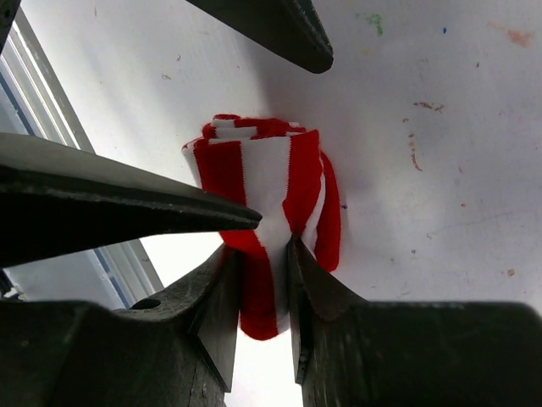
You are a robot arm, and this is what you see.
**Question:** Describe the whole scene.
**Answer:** Dark gripper jaws pinch a folded piece of red and white striped fabric. Behind it is a pale surface marked with small colored smudges and specks. Pale ridged strips run along the left side.

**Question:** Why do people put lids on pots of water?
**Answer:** A lid traps heat, so the water boils faster.

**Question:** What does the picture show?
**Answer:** It shows a gripper holding a bunched piece of red and white striped fabric over a pale, stained surface.

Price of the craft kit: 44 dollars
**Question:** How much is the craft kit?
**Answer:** The craft kit costs 44 dollars.

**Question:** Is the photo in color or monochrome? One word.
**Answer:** Color

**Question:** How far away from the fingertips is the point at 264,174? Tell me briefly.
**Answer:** Around 4.5 cm, I'd say.

